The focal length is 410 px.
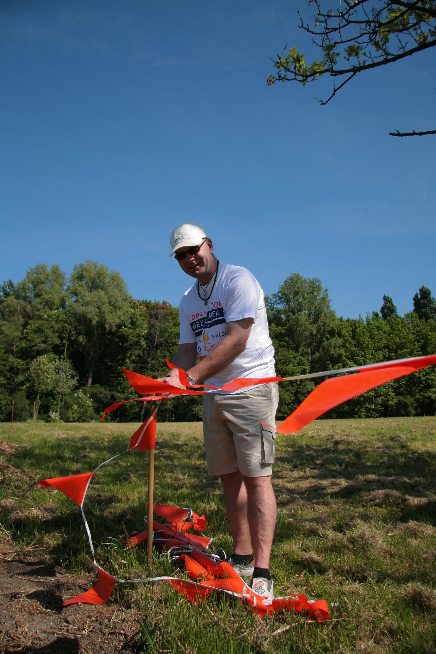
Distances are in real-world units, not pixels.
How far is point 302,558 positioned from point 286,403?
123ft

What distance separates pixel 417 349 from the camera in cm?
4538

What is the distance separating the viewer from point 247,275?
8.94ft

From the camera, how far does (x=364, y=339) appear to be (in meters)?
45.0

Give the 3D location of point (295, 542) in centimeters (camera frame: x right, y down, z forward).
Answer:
(55, 151, 284)

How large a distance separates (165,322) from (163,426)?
87.0 feet

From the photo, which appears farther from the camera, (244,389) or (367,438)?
(367,438)

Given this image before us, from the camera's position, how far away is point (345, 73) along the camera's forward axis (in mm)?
4680

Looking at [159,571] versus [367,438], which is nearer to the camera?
[159,571]

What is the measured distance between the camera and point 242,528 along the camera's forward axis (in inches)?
103

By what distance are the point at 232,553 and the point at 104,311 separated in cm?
3863

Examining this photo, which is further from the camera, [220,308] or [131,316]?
[131,316]

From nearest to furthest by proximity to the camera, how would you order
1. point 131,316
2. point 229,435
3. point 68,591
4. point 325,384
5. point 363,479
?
1. point 325,384
2. point 68,591
3. point 229,435
4. point 363,479
5. point 131,316

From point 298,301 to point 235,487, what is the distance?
43554mm

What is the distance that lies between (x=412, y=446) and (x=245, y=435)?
6.13m

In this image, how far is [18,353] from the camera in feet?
127

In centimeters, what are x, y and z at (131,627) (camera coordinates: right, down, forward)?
(-40, 138, 186)

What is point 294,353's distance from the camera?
41.8 metres

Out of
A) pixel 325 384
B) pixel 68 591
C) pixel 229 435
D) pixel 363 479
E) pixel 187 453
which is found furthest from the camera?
pixel 187 453

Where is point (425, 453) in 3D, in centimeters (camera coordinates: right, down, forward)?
(332, 203, 650)

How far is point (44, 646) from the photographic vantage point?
5.74ft

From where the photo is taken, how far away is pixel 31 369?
3331 cm

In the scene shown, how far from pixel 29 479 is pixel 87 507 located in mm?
1281
